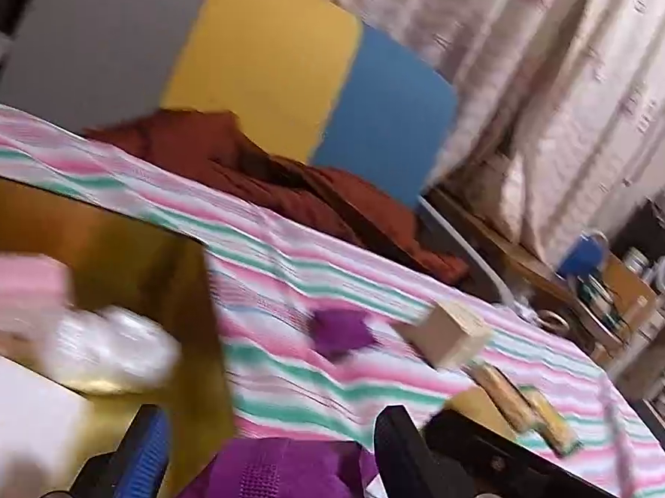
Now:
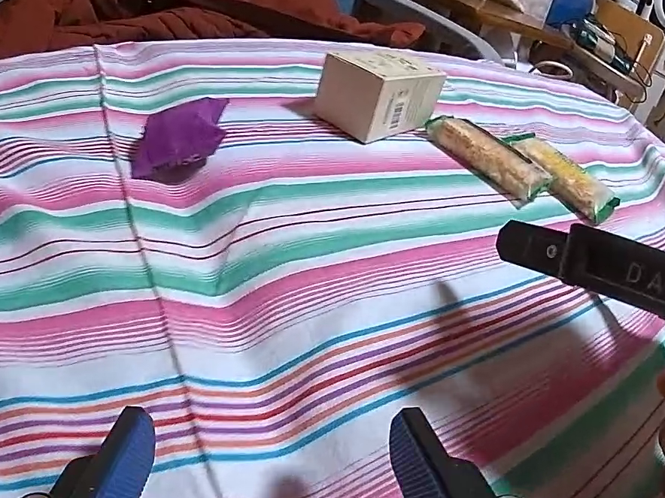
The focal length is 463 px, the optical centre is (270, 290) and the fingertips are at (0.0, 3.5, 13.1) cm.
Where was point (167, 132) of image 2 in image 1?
[339, 327]
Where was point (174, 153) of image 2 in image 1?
[340, 344]
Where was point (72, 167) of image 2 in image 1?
[273, 323]
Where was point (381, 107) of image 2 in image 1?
[454, 348]
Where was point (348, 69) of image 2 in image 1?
[447, 319]
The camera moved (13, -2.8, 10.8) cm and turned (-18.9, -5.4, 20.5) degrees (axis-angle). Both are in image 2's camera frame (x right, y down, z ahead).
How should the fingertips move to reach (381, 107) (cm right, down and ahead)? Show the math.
Match in image 1: (454, 348)
Lens distortion: too large to triangulate
Depth ≈ 28.1 cm
Right of the camera ≈ 7.2 cm
Down from the camera ≈ -12.0 cm
Offset = (right, down, depth) − fingertips = (7.2, -12.0, 28.1) − (0.0, 3.5, 13.1) = (7.2, -15.5, 15.0) cm
Would closing now pinch that exact spot? no
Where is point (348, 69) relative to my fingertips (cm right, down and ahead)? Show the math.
Match in image 1: (447, 319)
Lens distortion: large, but it mostly cancels out here
Corrected for the turn = (447, 319) rotated by (18.9, 5.4, -20.5) degrees = (481, 84)
Disparity in x = 481 − 348 = 133 px
Pixels from centre = 481 − 270 = 211 px
Depth = (focal length × move right − pixels from centre × move ahead) ÷ disparity = (463 × 13 − 211 × 10.8) ÷ 133 = (6019 − 2278.8) ÷ 133 = 3740.2 ÷ 133 = 28.1 cm
Right of the camera ≈ 5.2 cm
Down from the camera ≈ -14.8 cm
Offset = (right, down, depth) − fingertips = (5.2, -14.8, 28.1) − (0.0, 3.5, 13.1) = (5.2, -18.3, 15.0) cm
Would closing now pinch that exact spot? no
